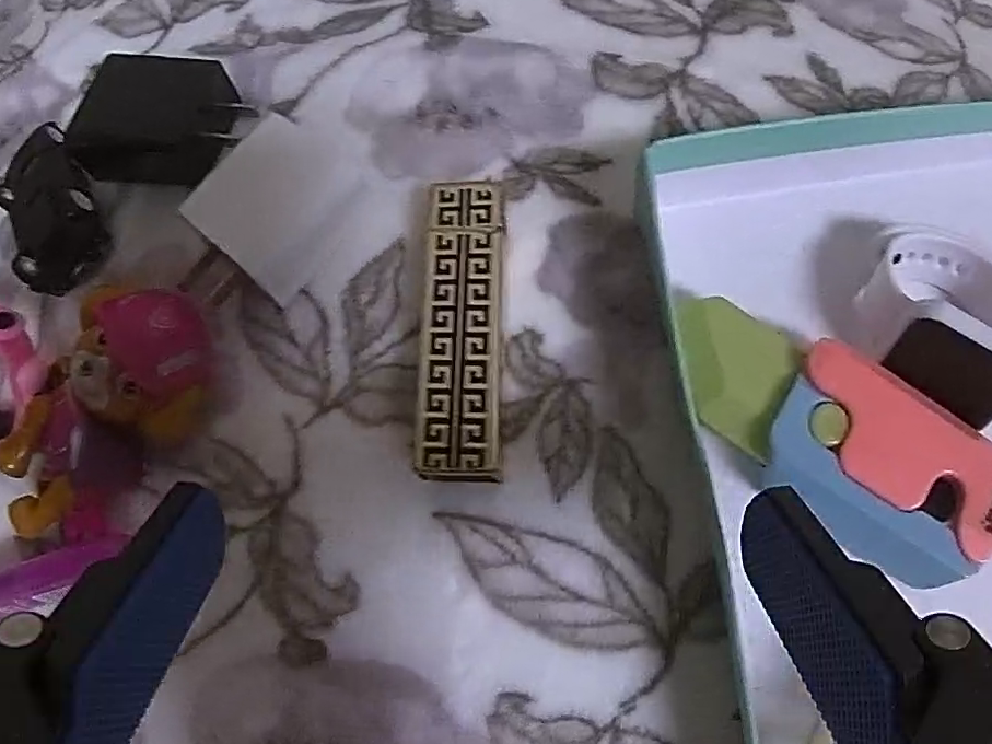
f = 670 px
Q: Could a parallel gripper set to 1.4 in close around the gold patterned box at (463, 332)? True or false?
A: true
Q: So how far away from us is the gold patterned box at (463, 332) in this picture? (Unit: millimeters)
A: around 166 mm
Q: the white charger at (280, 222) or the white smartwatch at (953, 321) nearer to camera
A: the white smartwatch
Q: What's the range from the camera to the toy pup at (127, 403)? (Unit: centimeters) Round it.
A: around 16 cm
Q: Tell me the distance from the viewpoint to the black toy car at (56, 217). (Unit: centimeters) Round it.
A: around 18 cm
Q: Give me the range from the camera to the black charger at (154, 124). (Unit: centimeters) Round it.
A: around 20 cm
